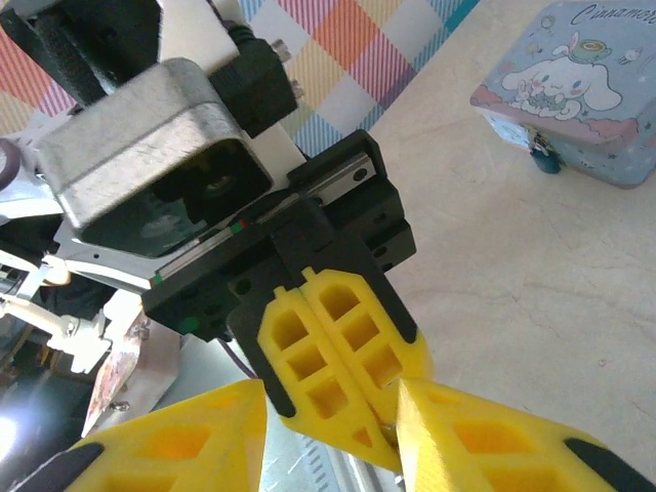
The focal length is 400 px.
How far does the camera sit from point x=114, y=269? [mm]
approximately 419 millimetres

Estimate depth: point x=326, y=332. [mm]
approximately 124 millimetres

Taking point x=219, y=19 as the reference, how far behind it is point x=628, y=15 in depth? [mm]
approximately 251 millimetres

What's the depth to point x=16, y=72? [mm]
approximately 556 millimetres

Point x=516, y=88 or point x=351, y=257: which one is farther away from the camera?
point x=516, y=88

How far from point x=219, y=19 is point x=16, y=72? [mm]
approximately 645 millimetres

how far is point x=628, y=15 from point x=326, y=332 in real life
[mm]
approximately 406 millimetres

